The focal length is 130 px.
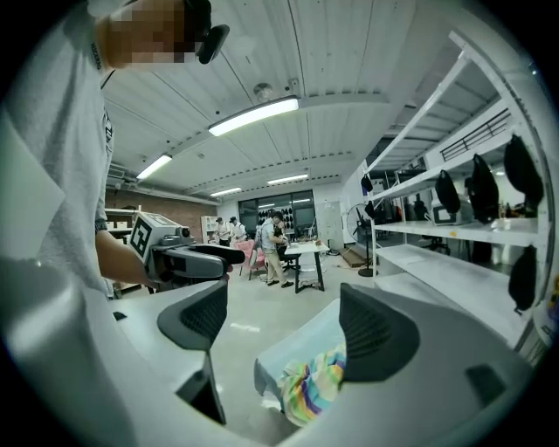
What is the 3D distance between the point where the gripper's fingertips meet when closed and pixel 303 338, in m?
0.615

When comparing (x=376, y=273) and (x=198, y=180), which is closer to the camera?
(x=376, y=273)

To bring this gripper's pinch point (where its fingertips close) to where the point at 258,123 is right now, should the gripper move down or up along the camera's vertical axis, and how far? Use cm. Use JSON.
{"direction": "up", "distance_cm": 161.8}

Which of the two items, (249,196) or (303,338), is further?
(249,196)

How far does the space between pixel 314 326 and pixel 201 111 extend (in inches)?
97.85

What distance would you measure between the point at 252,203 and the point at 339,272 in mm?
3933

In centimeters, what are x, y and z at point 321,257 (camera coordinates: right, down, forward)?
(125.0, 112.4, 397.8)

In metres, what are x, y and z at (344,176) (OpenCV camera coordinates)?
(2.294, -1.638, 4.455)

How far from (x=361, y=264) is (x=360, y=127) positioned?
9.445ft

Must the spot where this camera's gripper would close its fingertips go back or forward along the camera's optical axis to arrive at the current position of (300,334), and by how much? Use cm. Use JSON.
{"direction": "forward", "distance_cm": 39.8}

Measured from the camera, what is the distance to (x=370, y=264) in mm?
2601

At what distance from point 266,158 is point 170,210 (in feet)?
11.601

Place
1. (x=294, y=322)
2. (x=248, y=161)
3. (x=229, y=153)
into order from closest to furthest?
(x=294, y=322) < (x=229, y=153) < (x=248, y=161)

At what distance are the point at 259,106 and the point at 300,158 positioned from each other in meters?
2.173

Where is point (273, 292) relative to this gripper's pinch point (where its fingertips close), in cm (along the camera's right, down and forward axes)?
(-13.7, 121.0, 205.4)

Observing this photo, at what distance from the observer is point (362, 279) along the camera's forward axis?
2.100 m

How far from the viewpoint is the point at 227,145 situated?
2.234 metres

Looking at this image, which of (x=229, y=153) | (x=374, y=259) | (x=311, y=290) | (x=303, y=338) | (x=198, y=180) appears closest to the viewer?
(x=303, y=338)

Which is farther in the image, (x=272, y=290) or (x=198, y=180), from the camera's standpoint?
(x=198, y=180)

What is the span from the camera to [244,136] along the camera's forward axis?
81.87 inches

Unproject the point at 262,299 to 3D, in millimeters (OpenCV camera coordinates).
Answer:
(-319, 1286, 1964)

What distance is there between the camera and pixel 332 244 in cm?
445.1

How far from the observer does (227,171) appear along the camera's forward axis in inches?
132.81

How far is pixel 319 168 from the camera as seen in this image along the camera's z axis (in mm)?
3900

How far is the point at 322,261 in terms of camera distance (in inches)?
141.05

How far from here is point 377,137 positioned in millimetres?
1865

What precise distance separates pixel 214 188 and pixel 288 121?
125.14 inches
